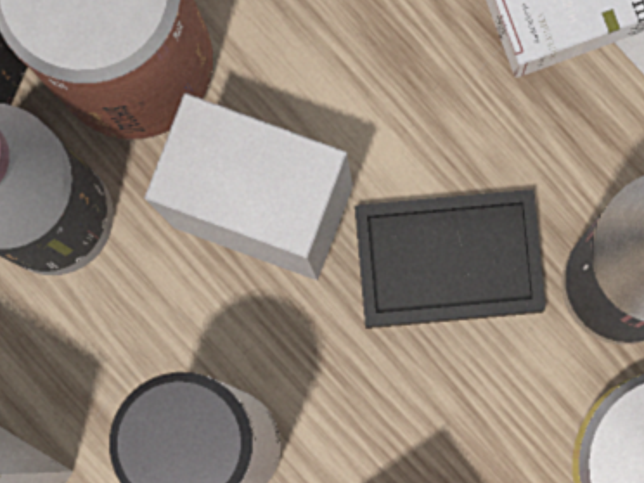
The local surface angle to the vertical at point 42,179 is 27°.
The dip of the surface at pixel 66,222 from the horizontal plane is 90°.
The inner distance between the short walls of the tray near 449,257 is 7 centimetres.
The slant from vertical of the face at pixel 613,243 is 24°.
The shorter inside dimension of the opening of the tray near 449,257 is 4 centimetres.
